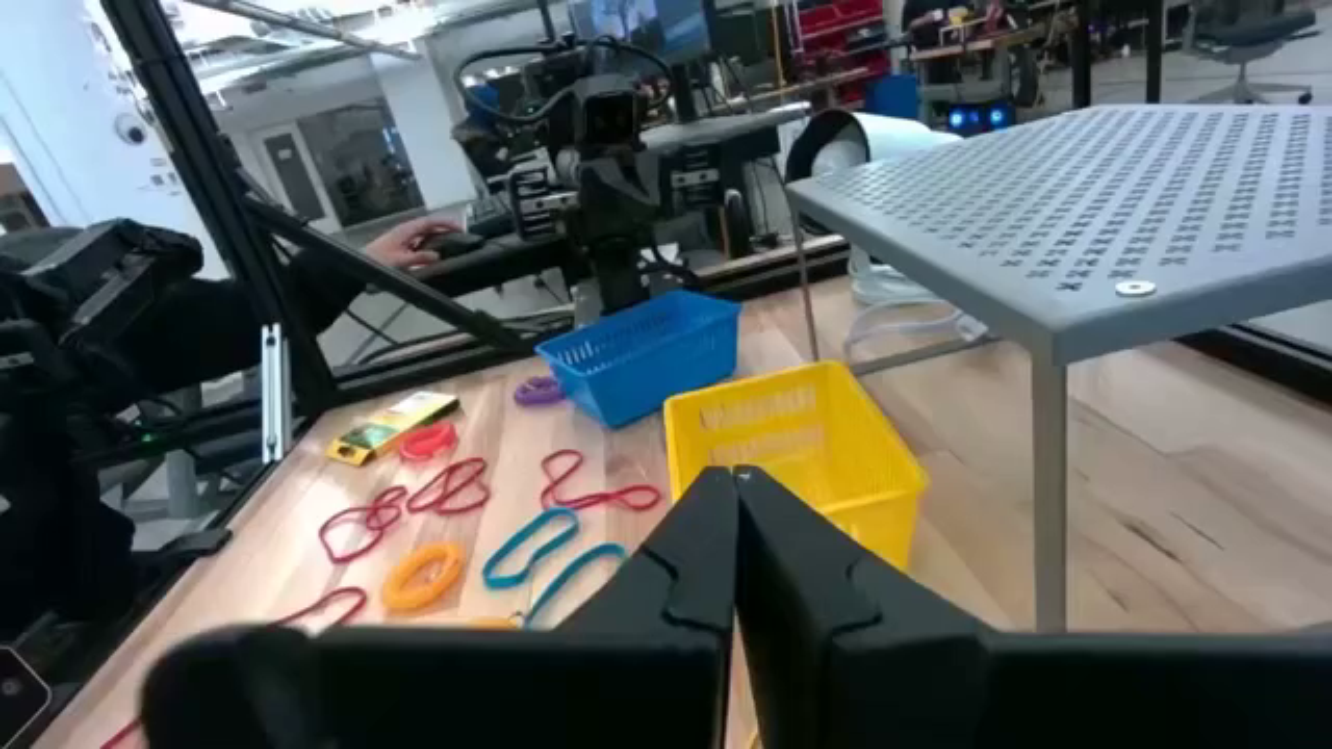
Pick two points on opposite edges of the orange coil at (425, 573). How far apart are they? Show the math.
Physical span ~ 5.4 cm
Endpoints: (391, 608), (454, 545)
Span in the image = sqrt((454 - 391)**2 + (608 - 545)**2) = 89 px
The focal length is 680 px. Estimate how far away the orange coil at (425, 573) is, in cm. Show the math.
Depth = focal length * physical span / span in the image = 680 * 5.4 / 89 = 41.3 cm
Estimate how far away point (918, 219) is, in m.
0.32
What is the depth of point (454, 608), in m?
0.38
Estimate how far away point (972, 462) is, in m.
0.39
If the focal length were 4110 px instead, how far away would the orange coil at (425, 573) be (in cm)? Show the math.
Depth = focal length * physical span / span in the image = 4110 * 5.4 / 89 = 249.4 cm
